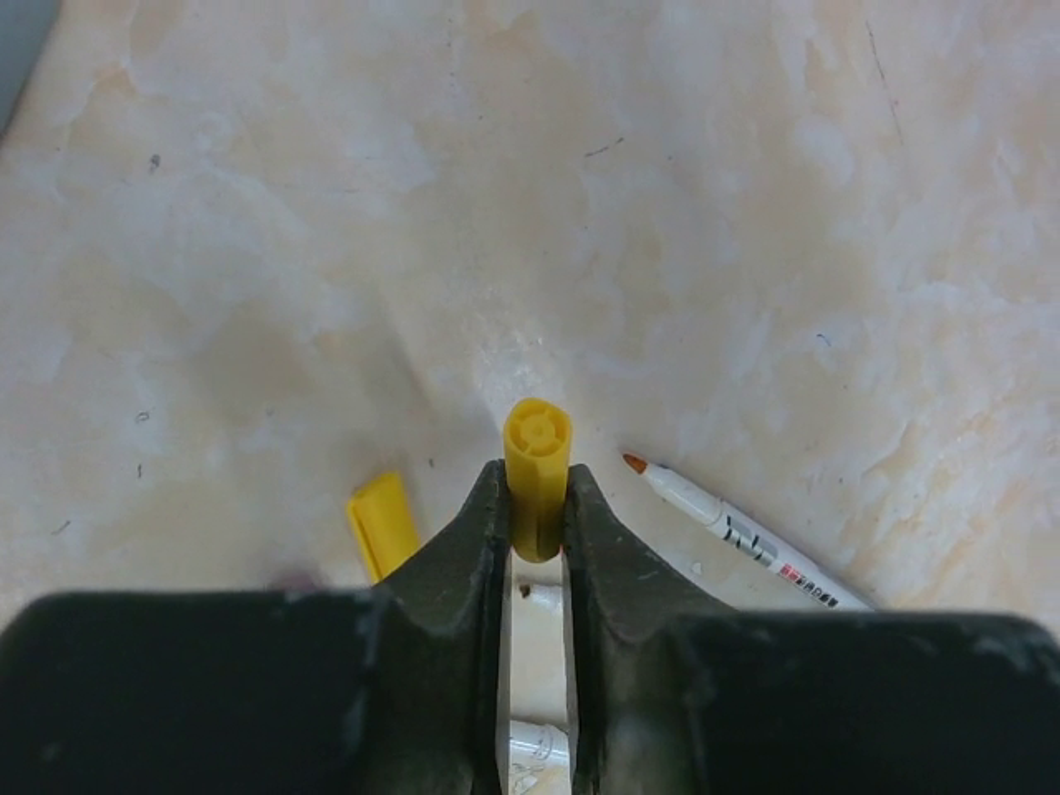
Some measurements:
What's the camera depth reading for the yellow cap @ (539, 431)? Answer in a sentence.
The range from the camera to the yellow cap @ (539, 431) is 5 inches.
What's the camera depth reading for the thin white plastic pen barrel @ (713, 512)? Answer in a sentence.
The range from the camera to the thin white plastic pen barrel @ (713, 512) is 8 inches.
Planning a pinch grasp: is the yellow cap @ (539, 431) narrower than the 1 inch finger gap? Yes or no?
Yes
